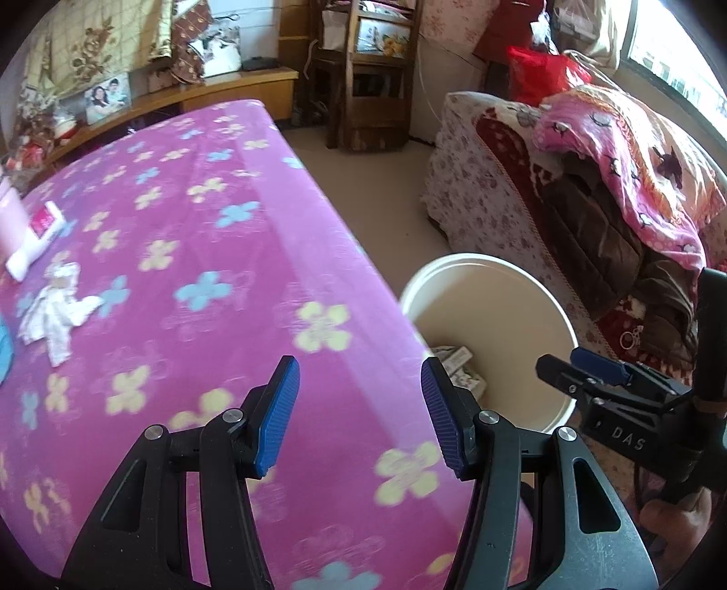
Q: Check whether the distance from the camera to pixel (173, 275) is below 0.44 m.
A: Yes.
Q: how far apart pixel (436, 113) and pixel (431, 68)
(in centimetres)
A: Just about 26.1 cm.
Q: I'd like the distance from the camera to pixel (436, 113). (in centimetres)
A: Looks like 120.8 cm.
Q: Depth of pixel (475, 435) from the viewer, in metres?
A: Its depth is about 0.071 m.
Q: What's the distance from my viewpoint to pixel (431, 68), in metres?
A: 1.029 m.
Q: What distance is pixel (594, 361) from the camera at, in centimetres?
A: Around 16.1 cm.
